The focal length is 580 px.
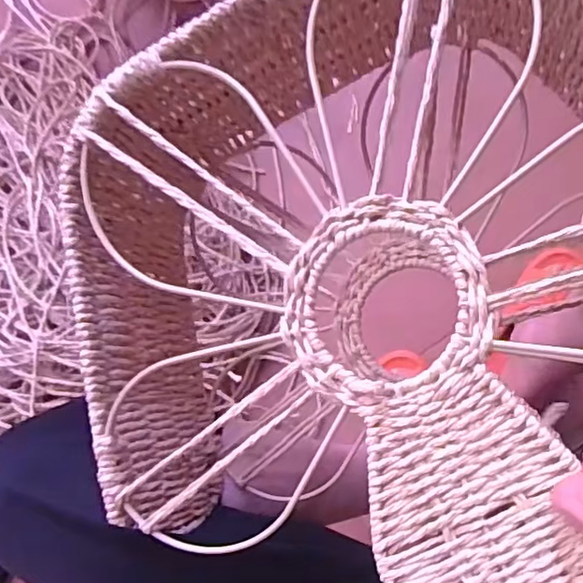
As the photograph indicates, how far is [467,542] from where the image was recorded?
253 millimetres

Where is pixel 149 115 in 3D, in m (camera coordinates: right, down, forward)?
(-0.072, -0.088, 0.374)

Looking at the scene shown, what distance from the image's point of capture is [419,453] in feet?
0.888

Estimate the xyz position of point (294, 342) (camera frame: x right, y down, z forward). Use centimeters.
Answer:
(0.4, 2.9, 30.3)

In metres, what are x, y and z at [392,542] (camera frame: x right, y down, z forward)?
(0.050, 0.126, 0.264)

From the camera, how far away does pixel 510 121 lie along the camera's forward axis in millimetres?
384

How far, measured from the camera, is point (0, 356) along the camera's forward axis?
0.741m

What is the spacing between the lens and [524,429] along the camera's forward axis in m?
0.254

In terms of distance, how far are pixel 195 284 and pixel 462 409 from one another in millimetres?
542

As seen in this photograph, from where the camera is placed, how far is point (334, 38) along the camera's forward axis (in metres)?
0.376

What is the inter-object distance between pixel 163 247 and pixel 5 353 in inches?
16.31

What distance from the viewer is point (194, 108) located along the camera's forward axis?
0.385 meters

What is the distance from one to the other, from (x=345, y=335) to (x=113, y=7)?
2.259 feet

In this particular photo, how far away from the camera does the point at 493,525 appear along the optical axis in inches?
9.86

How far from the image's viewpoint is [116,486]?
321mm
